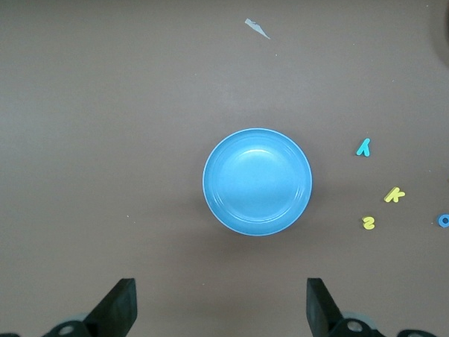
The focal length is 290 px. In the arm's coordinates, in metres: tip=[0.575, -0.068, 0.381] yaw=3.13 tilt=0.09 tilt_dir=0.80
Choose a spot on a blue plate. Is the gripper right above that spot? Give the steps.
Blue plate: at (257, 183)
Spot straight below the gripper: (248, 177)
Error right in the picture ≈ 0.017 m
Error up in the picture ≈ -0.011 m
Picture right, in the arm's axes = (cos(yaw), sin(yaw)) = (cos(3.13), sin(3.13)) = (-1.000, 0.012)
Picture up, in the arm's axes = (-sin(yaw), cos(yaw)) = (-0.012, -1.000)
Move = error right × picture right + error up × picture up = 0.017 × (-1.000, 0.012) + (-0.011) × (-0.012, -1.000) = (-0.017, 0.011) m
Target = tip + move = (0.575, -0.068) + (-0.017, 0.011) = (0.558, -0.057) m
Distance to move = √((-0.017)² + 0.011²) = 0.02025 m
Lined up (within 0.02 m)? 0.02025 ≥ 0.02, so no
